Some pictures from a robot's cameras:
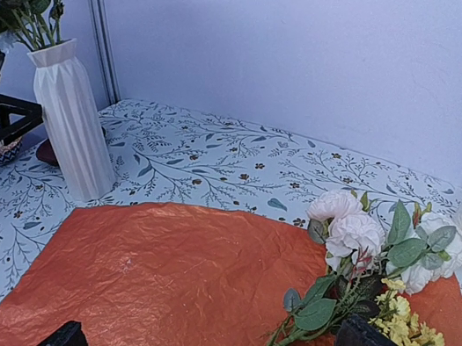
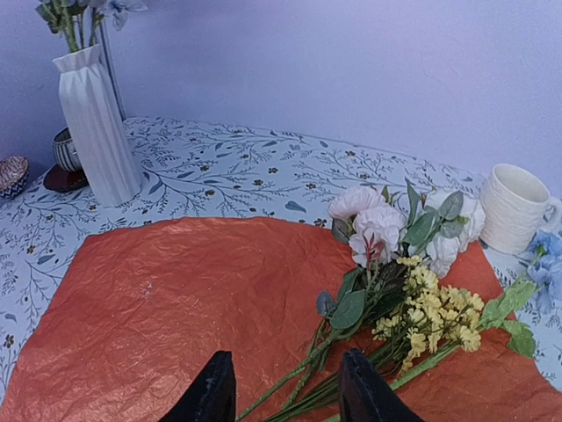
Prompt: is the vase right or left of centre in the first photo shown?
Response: left

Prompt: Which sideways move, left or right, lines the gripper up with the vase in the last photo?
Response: left

